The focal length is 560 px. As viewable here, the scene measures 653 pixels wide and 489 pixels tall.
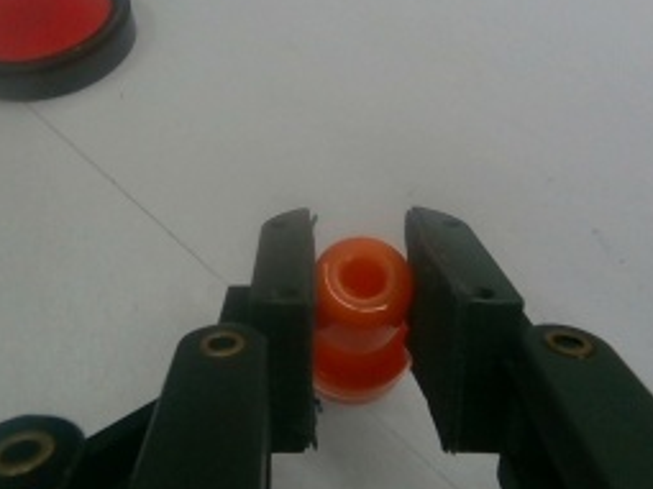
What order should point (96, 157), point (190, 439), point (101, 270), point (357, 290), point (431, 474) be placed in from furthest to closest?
point (96, 157), point (101, 270), point (431, 474), point (357, 290), point (190, 439)

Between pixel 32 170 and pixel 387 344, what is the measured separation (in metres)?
0.142

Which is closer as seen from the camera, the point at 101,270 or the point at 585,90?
the point at 101,270

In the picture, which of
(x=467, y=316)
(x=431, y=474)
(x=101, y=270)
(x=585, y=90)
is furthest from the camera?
(x=585, y=90)

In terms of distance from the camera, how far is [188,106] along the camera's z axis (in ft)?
0.640

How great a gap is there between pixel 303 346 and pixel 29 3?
203 millimetres

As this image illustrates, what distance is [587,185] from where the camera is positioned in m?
0.179

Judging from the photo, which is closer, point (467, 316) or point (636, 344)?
point (467, 316)

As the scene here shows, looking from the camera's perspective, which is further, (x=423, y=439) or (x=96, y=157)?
(x=96, y=157)

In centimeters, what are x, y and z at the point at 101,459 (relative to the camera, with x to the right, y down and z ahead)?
(-2.5, 2.4, 6.2)

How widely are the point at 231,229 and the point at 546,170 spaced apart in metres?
0.103

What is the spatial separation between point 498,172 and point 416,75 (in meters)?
0.052

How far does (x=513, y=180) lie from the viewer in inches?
7.05

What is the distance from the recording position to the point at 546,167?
0.182 m

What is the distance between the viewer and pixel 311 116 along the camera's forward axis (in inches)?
7.60

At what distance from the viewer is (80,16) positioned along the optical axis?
0.203m

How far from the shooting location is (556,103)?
0.652 feet

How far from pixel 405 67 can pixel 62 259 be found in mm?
137

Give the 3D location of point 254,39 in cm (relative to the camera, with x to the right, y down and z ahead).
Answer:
(-2.8, -8.1, 21.6)

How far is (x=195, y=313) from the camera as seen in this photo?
152 mm

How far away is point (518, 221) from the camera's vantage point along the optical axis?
0.559 feet

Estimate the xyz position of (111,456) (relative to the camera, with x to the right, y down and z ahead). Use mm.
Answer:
(-24, 24, 63)

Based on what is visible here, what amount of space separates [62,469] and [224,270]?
0.106 m
